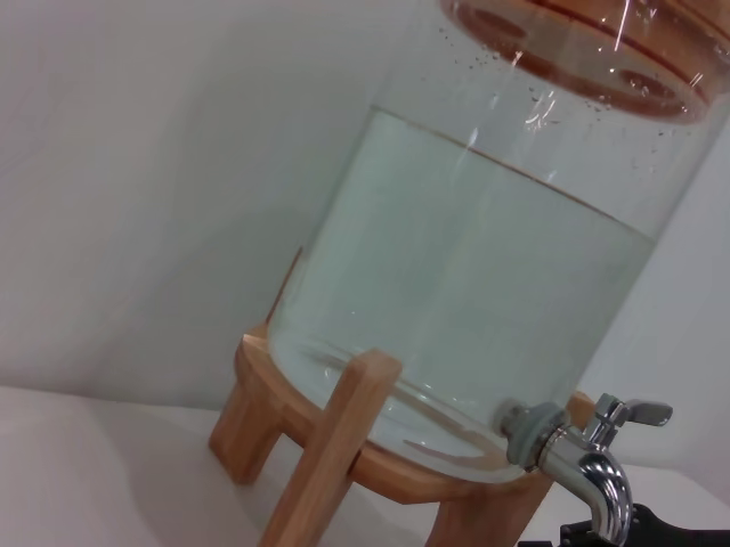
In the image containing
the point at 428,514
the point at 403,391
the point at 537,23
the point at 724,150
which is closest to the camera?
the point at 537,23

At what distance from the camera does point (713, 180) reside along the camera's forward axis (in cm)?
63.5

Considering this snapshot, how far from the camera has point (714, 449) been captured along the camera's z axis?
918 mm

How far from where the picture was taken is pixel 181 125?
1.230ft

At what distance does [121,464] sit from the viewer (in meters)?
0.368

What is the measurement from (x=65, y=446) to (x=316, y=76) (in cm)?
24.0

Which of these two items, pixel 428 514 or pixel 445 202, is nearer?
pixel 445 202

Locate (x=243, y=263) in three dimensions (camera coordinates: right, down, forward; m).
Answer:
(-0.071, -0.008, 0.431)

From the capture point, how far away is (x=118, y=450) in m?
0.378

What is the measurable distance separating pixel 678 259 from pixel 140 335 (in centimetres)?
50.4

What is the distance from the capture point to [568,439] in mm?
278

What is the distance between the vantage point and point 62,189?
36.1 centimetres

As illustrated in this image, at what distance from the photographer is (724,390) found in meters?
0.850

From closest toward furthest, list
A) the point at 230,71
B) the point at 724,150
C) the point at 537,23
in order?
the point at 537,23 < the point at 230,71 < the point at 724,150

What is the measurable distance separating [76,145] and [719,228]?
587 mm

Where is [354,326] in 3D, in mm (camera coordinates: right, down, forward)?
(-1, 21, 291)

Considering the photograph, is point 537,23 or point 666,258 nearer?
point 537,23

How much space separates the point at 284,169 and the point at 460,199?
17.5 cm

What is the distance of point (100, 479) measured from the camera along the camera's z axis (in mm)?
349

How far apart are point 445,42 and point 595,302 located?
0.118 m

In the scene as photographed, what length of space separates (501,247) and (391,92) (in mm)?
82

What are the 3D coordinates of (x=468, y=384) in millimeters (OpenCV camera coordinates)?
(45, 44, 282)

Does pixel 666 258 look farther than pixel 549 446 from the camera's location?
Yes
